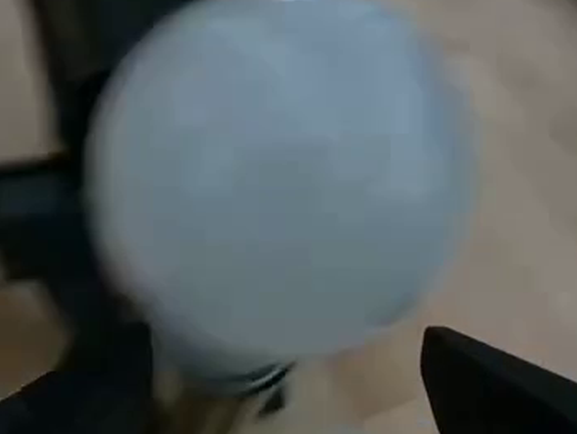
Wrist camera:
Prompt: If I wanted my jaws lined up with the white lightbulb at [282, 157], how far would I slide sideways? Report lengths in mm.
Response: left 4

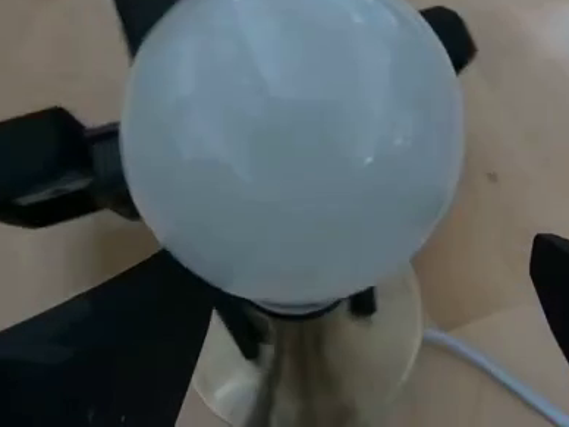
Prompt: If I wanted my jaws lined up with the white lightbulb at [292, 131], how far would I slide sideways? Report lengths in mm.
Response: left 16

